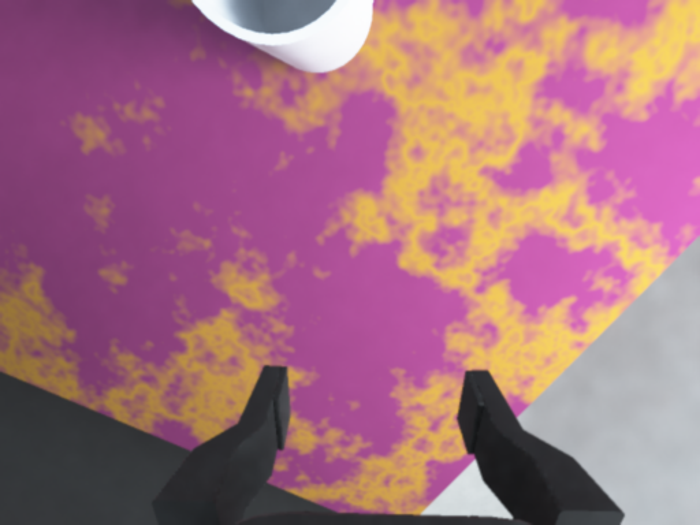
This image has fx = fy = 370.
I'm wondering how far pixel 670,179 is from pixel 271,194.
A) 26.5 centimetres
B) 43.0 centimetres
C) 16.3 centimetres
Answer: A
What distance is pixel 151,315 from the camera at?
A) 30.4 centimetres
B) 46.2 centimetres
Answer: A
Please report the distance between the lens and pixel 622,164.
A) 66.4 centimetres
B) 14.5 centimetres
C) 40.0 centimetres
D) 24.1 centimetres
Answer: D
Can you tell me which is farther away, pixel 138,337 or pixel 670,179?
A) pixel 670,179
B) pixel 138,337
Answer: B
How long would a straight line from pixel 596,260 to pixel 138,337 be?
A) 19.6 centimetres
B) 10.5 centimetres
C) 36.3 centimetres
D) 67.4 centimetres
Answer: C
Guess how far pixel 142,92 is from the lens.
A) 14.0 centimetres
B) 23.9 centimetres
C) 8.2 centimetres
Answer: B
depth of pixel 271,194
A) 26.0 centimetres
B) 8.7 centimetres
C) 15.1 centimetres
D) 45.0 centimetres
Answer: A
